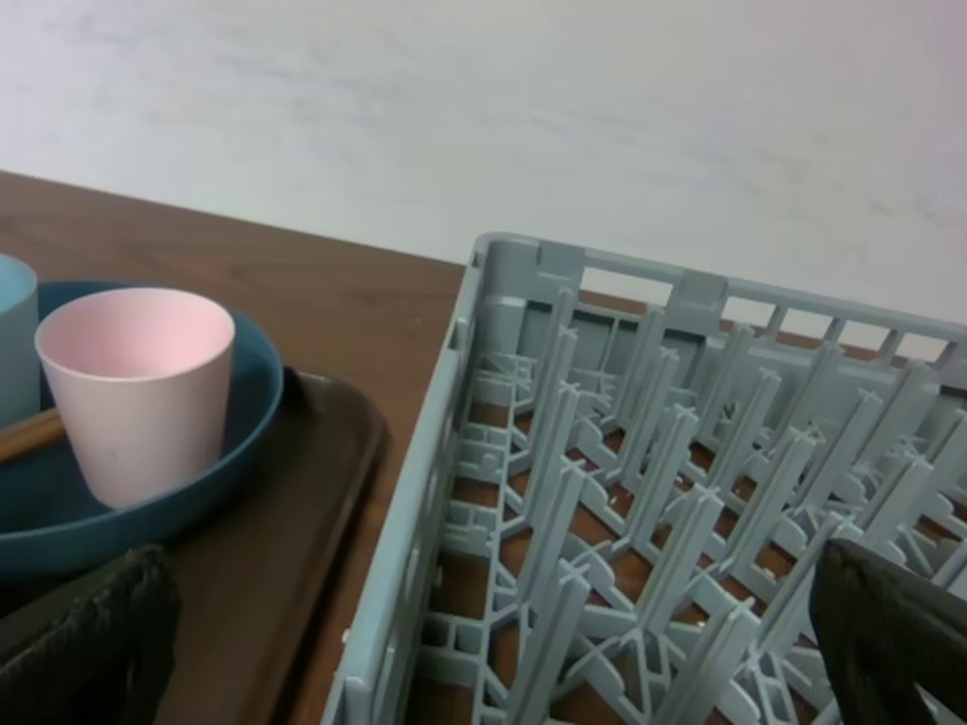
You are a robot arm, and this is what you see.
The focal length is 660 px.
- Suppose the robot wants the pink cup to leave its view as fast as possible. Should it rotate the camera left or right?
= right
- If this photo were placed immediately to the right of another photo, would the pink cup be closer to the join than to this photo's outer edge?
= yes
